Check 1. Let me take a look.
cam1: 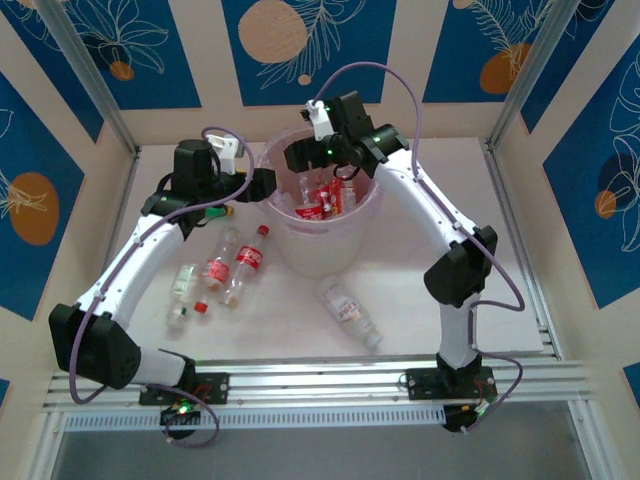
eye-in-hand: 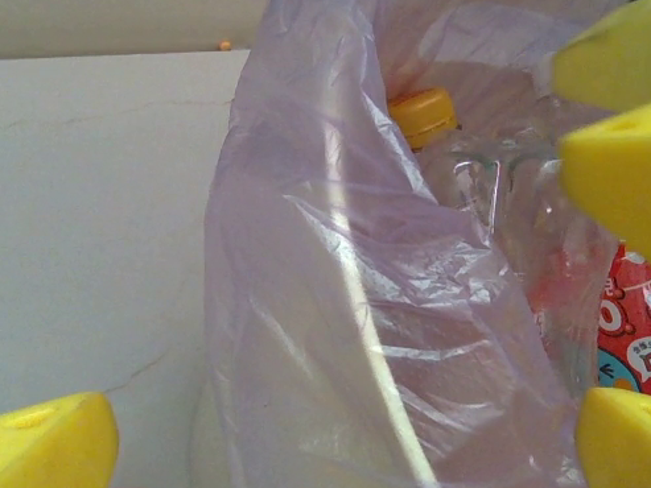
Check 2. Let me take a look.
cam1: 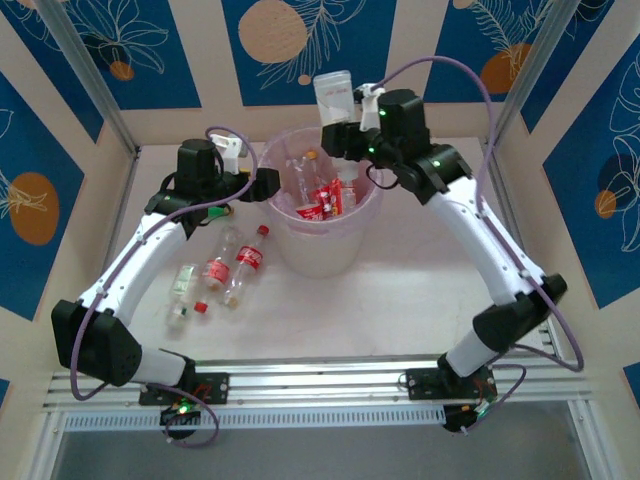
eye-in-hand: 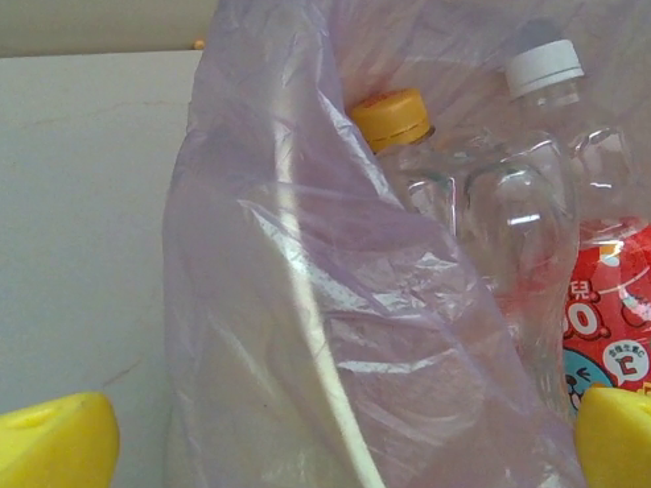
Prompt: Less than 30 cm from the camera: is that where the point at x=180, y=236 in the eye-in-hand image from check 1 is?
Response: no

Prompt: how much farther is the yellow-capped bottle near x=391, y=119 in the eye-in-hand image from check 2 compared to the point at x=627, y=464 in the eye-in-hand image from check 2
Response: It's 12.3 cm farther away.

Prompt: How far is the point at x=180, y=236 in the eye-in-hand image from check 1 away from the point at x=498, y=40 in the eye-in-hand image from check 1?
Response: About 27.9 cm apart.

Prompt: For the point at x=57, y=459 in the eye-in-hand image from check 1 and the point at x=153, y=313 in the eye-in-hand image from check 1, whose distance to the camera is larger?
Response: My answer is the point at x=153, y=313 in the eye-in-hand image from check 1.

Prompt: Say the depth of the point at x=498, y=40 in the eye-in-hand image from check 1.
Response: Its depth is about 21.0 cm.

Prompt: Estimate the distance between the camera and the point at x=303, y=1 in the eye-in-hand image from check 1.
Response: 11.8 cm.

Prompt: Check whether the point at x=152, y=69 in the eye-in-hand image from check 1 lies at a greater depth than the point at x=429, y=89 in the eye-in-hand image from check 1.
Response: yes

